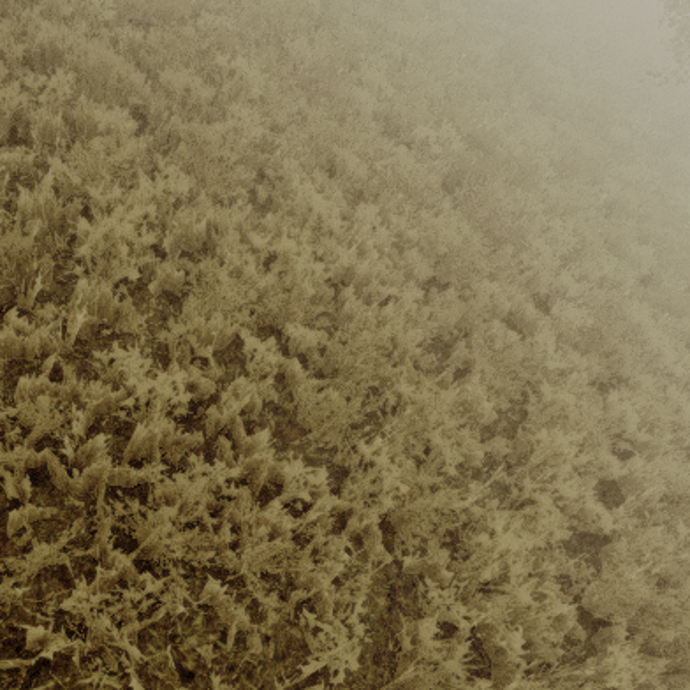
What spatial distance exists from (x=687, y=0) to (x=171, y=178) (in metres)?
14.5

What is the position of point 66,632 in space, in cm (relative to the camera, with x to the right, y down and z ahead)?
(-151, 155, 293)

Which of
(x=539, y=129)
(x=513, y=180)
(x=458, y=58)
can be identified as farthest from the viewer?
(x=458, y=58)

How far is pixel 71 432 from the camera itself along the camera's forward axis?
3373 millimetres

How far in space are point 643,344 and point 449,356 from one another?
2.23 metres

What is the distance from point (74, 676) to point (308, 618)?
4.18 ft

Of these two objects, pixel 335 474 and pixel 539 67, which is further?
pixel 539 67

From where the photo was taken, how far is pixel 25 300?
12.9 ft

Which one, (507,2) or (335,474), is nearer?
(335,474)

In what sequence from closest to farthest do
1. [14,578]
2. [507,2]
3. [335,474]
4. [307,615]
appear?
[14,578] → [307,615] → [335,474] → [507,2]

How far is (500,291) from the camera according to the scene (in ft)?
21.6

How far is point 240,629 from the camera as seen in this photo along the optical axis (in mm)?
3316

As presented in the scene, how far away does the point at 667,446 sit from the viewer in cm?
593

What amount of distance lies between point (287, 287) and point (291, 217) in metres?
0.97

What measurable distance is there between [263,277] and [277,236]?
83 centimetres

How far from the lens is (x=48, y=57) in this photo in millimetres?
5662

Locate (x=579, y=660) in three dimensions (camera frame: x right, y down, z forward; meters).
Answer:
(1.76, 2.38, 4.25)

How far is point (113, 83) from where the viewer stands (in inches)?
209

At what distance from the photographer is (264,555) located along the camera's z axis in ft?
10.6

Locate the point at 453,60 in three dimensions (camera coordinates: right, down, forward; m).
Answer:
(1.98, -5.27, 10.73)

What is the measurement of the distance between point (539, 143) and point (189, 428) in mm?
8111

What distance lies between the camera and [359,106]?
7634mm

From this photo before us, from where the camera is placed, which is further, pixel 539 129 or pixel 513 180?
pixel 539 129
